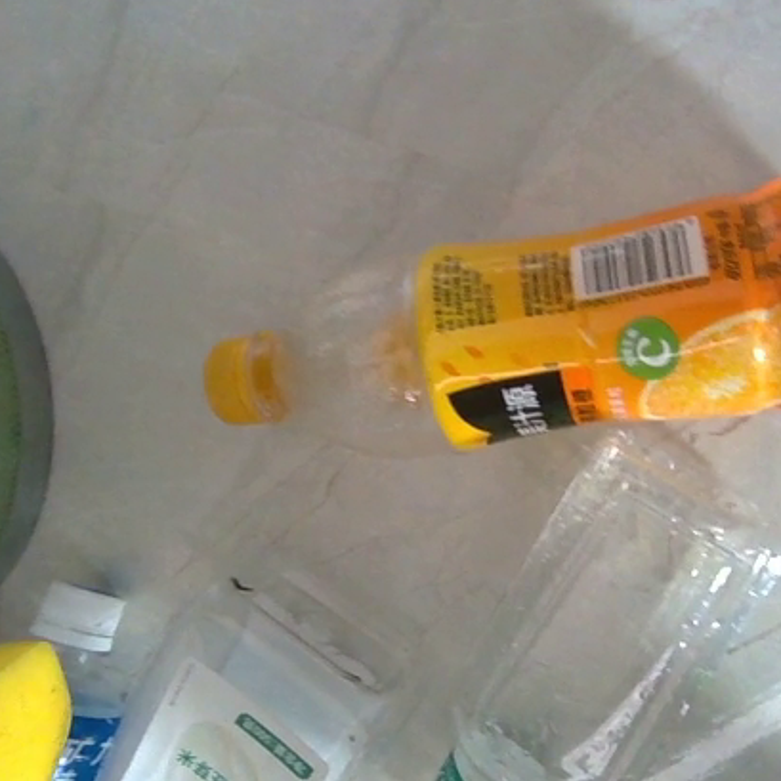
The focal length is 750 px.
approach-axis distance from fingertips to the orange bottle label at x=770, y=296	103 millimeters.
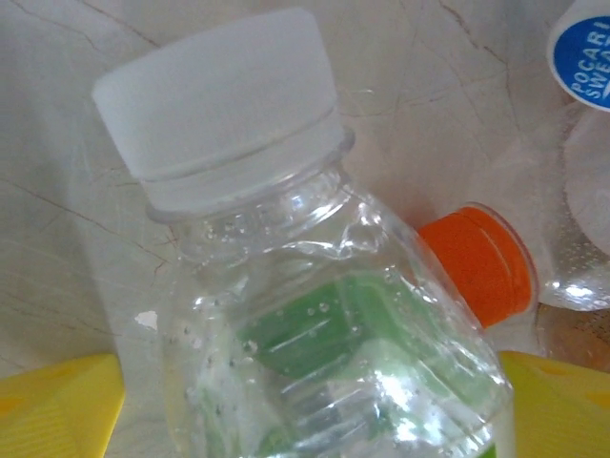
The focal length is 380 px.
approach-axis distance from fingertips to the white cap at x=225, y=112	11 millimeters.
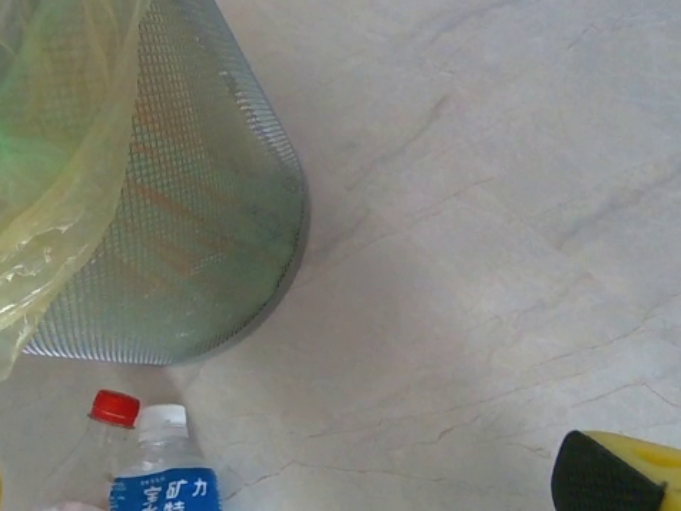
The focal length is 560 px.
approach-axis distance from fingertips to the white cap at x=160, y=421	203 millimeters.
